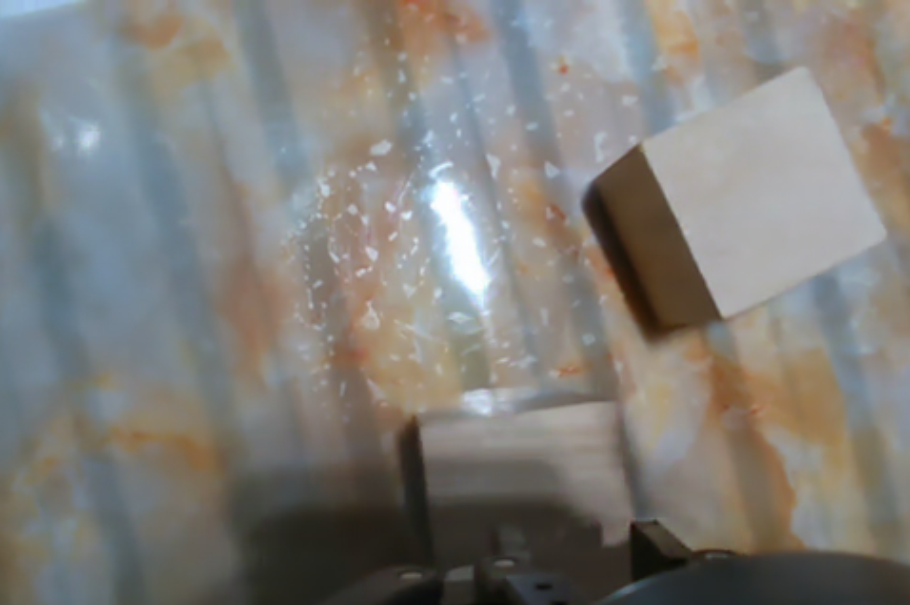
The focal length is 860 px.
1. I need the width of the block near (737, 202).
7.6 centimetres
